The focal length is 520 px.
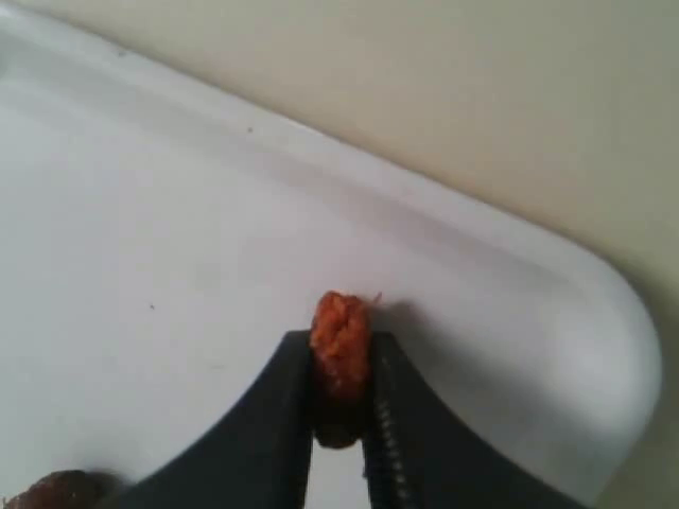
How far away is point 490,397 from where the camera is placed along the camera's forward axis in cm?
12.8

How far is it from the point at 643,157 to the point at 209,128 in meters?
0.094

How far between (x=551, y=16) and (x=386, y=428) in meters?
0.085

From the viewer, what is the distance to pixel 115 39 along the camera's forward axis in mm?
123

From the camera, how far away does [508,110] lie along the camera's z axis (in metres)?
0.111

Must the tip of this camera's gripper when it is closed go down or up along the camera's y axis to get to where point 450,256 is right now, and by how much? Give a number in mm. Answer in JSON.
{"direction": "up", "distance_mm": 26}

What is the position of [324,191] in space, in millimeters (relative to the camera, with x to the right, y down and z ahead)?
(-3, -9, 121)

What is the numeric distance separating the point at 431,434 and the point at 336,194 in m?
0.060

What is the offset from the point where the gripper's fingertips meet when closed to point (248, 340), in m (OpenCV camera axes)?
(-0.025, -0.003, 0.019)

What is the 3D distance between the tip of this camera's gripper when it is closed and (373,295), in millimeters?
19

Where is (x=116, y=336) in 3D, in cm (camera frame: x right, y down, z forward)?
(-6.2, 3.0, 14.6)

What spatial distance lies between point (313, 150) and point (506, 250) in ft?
0.159

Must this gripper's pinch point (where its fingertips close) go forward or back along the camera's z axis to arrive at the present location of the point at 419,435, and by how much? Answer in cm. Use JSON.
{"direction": "back", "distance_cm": 4.4}

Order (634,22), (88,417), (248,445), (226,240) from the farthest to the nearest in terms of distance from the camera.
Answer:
(88,417) → (226,240) → (634,22) → (248,445)

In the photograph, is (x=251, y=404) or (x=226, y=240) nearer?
(x=251, y=404)

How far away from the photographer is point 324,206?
0.123 metres

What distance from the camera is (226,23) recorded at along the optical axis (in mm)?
118

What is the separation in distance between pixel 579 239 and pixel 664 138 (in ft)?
0.084

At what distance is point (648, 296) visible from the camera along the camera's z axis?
0.115 m

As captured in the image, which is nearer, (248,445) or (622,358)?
(248,445)

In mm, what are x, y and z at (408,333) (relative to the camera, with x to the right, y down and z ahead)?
(18, 25, 128)

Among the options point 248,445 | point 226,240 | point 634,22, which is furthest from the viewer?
point 226,240

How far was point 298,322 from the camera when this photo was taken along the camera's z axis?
0.440 ft

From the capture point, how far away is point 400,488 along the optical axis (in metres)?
0.068

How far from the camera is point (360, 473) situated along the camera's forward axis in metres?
0.142

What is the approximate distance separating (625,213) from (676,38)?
0.035 m
